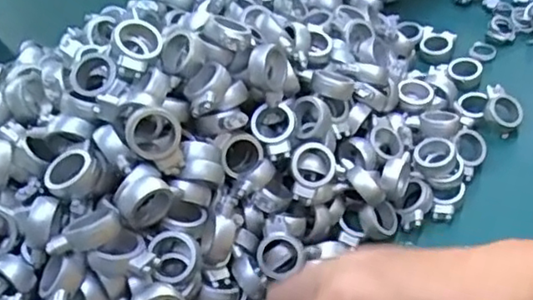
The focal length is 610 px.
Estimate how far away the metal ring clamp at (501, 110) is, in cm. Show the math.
Opposite edges: (503, 88), (503, 137)
True span ≈ 3.5 cm
Span in the image = 137 - 88 = 49 px
Distance from the camera = focal length * true span / span in the image = 610 * 3.5 / 49 = 43.6 cm
